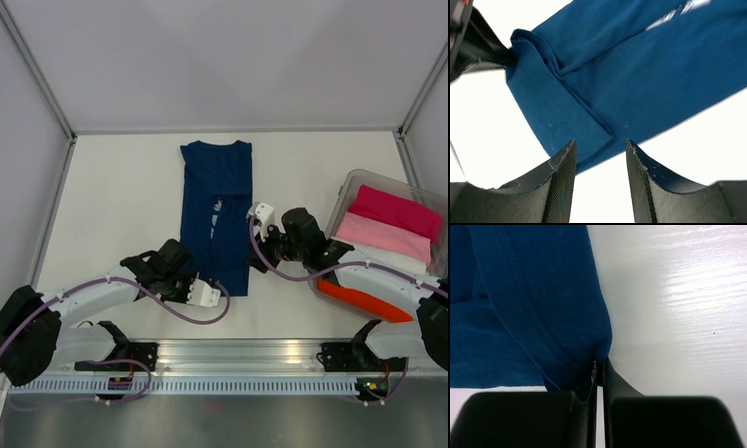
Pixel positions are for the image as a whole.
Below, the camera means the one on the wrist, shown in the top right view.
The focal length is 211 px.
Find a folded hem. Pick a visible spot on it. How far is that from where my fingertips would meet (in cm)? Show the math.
Where the fingertips would meet: at (600, 146), depth ≈ 14.9 cm
Folded hem: at (572, 122), depth ≈ 23.4 cm
Ahead = object depth - fingertip depth = 23.4 - 14.9 = 8.5 cm
Right of the fingertips ≈ -3.2 cm
Down from the fingertips ≈ -1.5 cm
Straight-line distance = √(ahead² + right² + down²) = √(8.5² + (-3.2)² + (-1.5)²) = 9.2 cm
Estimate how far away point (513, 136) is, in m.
0.271
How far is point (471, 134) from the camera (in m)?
0.284
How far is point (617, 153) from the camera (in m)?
0.236
